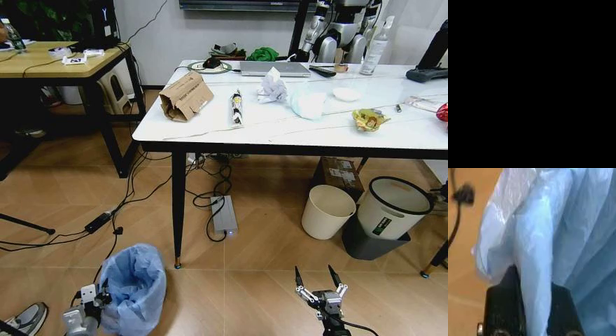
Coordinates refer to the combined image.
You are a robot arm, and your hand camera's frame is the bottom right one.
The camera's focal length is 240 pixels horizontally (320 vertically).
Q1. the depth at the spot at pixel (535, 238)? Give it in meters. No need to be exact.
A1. 0.09 m

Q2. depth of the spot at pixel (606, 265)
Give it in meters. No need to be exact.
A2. 0.18 m

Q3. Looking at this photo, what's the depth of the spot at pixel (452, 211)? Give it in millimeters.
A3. 518 mm

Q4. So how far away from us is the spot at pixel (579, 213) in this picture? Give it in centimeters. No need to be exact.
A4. 13 cm

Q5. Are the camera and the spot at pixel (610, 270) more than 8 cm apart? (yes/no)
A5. yes

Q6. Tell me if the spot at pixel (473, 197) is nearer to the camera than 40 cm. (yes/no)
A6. no

